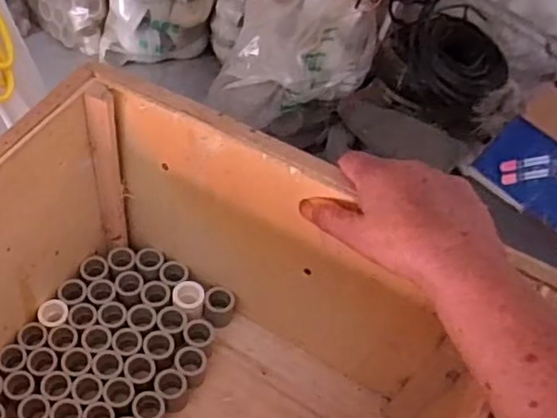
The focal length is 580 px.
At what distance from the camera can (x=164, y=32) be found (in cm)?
256.8

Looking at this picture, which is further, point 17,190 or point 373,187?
point 17,190

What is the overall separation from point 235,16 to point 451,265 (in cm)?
237.2

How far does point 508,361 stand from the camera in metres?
0.341

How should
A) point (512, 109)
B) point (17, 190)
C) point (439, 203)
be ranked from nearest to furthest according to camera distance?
point (439, 203) < point (17, 190) < point (512, 109)

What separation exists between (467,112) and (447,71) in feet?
0.508

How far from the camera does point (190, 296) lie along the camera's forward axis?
2.050ft

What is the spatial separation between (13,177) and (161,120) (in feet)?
0.440

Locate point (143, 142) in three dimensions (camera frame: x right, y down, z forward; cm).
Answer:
(-12.6, -6.0, 53.3)

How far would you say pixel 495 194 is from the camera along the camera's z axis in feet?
7.404

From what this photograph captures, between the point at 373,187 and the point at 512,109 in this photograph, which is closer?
the point at 373,187

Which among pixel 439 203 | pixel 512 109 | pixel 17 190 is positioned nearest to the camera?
pixel 439 203

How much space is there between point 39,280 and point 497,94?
1998mm

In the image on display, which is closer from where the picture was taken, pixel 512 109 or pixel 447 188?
pixel 447 188

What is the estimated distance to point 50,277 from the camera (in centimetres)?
58.4

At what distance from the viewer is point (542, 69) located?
2398mm

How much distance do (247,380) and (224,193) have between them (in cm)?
21.2

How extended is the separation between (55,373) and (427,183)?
0.382 meters

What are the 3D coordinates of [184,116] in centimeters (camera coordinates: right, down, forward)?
(-8.1, -7.4, 49.0)

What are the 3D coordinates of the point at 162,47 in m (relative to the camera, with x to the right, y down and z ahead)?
(-0.525, -0.691, 2.615)

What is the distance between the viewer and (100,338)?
0.579 meters

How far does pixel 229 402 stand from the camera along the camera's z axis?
59.1 cm

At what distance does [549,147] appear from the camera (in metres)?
2.145
